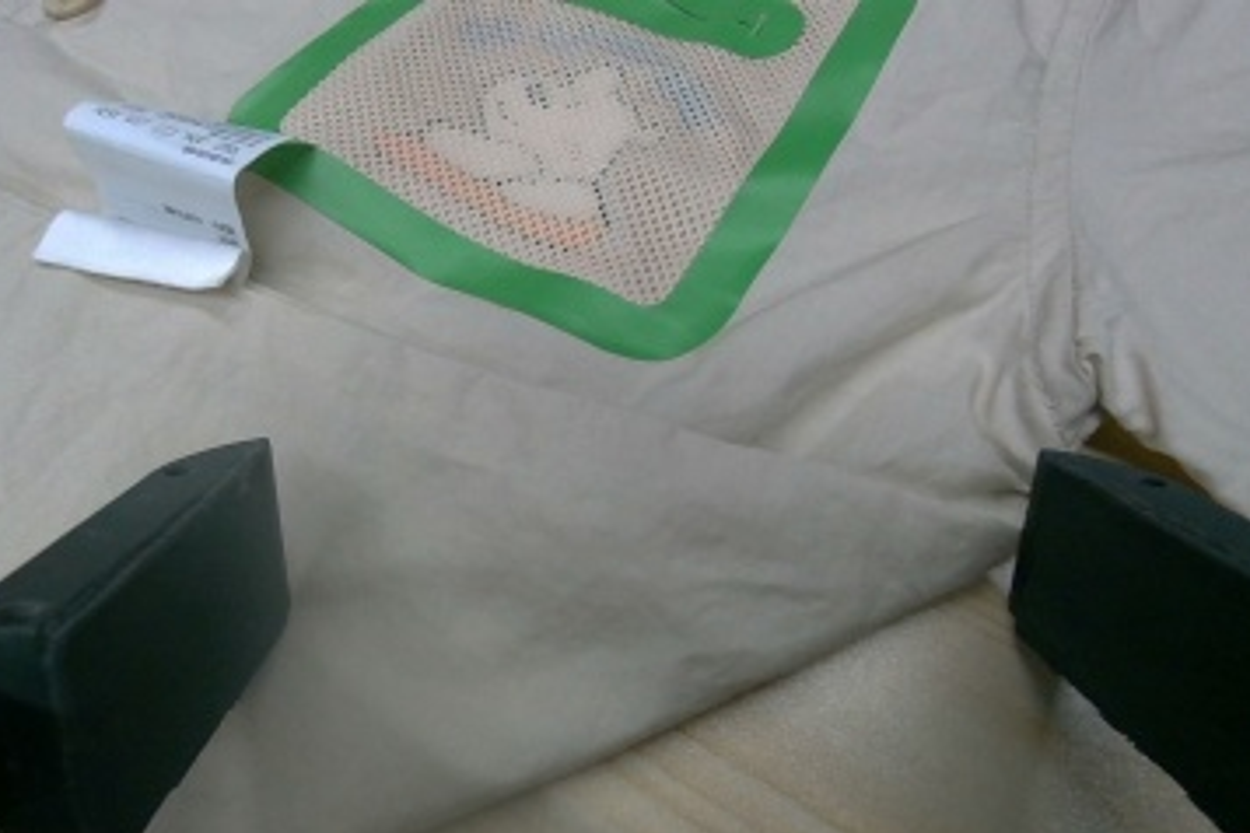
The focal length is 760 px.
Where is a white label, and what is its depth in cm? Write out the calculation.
Pixel: (155, 211)
Edges: (141, 280), (173, 118)
Size in the image = sqrt((173 - 141)^2 + (280 - 118)^2) = 165 px
True size ≈ 2.4 cm
Depth = focal length * true size / size in the image = 760 * 2.4 / 165 = 11.1 cm
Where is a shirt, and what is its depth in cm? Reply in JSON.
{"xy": [418, 456], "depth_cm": 10.0}
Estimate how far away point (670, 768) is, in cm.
8.8
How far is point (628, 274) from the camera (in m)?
0.117
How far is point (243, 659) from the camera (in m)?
0.073
